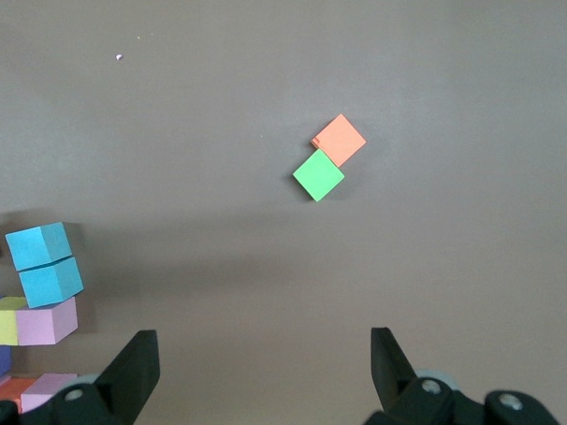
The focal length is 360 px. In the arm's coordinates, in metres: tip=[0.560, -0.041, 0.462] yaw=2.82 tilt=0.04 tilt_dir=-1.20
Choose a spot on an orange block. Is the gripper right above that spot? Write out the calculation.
Orange block: at (340, 139)
Where the gripper would land: (287, 212)
Offset right in the picture ≈ 0.084 m
Offset up in the picture ≈ 0.120 m
Picture right, in the arm's axes = (cos(yaw), sin(yaw)) = (cos(2.82), sin(2.82)) = (-0.949, 0.316)
Picture up, in the arm's axes = (-sin(yaw), cos(yaw)) = (-0.316, -0.949)
Move = offset right × picture right + offset up × picture up = 0.084 × (-0.949, 0.316) + 0.120 × (-0.316, -0.949) = (-0.118, -0.087) m
New position = tip + move = (0.560, -0.041) + (-0.118, -0.087) = (0.442, -0.128) m
Distance to move = √((-0.118)² + (-0.087)²) = 0.147 m
Lined up (within 0.02 m)? 0.147 ≥ 0.02, so no
